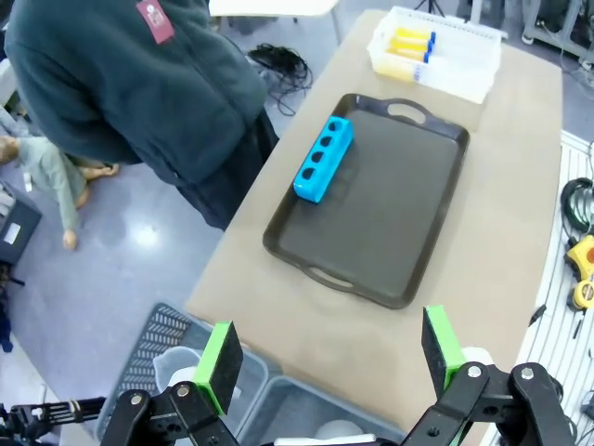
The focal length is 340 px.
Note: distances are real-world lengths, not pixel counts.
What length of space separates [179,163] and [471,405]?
73.9cm

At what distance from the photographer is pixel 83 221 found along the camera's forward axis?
1.983m

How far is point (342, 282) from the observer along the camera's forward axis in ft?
1.904

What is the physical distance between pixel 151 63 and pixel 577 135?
82.19 inches

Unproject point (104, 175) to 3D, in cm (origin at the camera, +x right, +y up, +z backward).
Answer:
(-134.8, 36.6, -204.4)

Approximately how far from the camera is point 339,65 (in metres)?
0.770

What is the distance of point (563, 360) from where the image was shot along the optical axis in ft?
1.766

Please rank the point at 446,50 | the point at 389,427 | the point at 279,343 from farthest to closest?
the point at 446,50 > the point at 279,343 > the point at 389,427

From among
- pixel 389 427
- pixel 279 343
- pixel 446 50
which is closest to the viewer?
pixel 389 427

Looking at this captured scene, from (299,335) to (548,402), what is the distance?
0.524 metres

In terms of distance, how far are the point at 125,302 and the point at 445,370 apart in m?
1.929

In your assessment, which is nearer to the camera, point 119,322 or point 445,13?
point 119,322

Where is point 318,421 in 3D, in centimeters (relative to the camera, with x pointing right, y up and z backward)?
(3.2, -32.0, -49.6)

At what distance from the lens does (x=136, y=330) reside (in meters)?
1.616

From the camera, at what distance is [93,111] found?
1.725 feet

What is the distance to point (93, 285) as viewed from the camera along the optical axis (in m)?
1.775

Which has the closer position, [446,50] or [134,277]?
[446,50]

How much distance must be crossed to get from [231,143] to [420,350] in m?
0.589

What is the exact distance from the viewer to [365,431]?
1.554ft

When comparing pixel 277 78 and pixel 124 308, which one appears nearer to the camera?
pixel 124 308

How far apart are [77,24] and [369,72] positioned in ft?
2.093

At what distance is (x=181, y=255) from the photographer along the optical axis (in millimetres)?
1717

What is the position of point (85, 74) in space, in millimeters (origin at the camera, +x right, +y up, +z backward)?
(-367, 263, -454)
